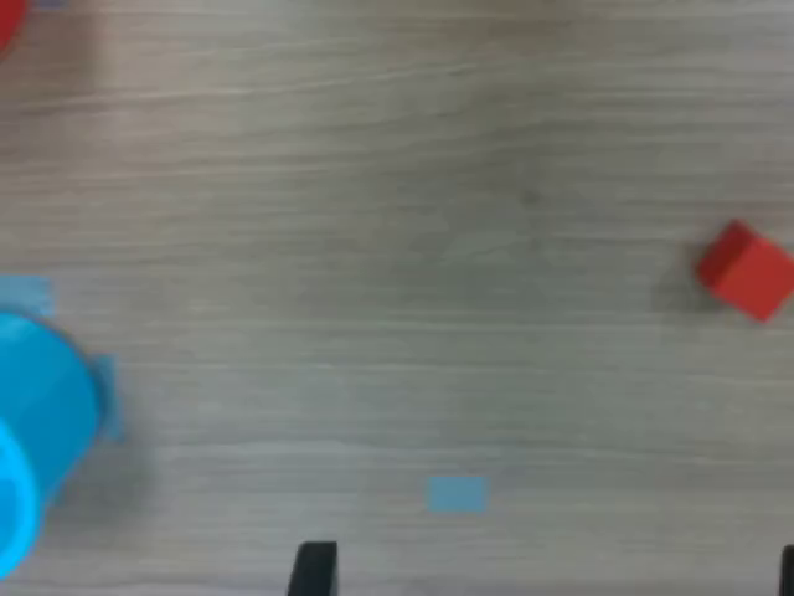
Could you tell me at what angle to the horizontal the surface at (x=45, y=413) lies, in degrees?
Approximately 83 degrees
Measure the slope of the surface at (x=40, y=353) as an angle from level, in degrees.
Approximately 86 degrees
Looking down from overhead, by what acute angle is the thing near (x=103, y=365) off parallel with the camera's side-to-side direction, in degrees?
Approximately 89 degrees
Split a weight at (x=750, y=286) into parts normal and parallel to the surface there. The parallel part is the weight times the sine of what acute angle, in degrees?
Approximately 0 degrees
